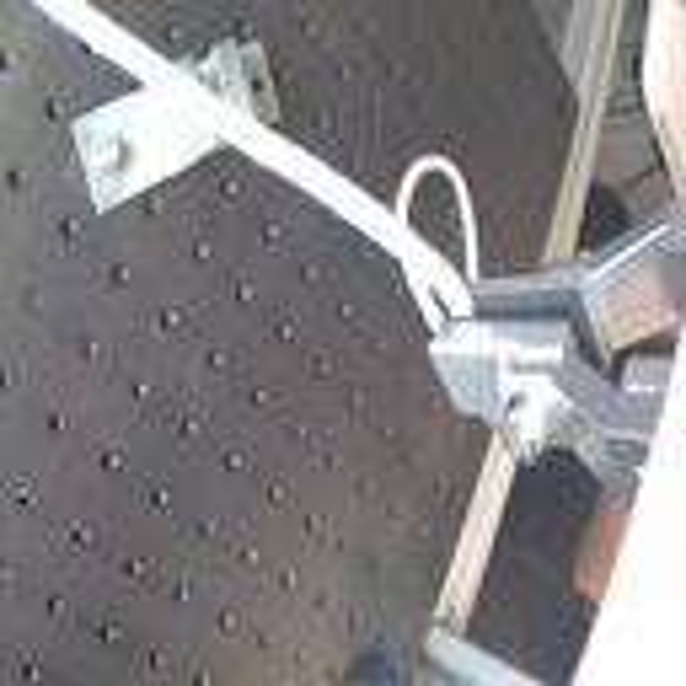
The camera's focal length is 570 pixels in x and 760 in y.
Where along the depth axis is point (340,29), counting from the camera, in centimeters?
26.7 cm.
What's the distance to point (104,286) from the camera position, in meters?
0.209 m.
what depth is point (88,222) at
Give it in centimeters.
20.4 cm.
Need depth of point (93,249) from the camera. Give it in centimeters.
20.6 cm.
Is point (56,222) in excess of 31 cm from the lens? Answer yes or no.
No.
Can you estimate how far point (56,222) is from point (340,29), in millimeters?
153 mm.
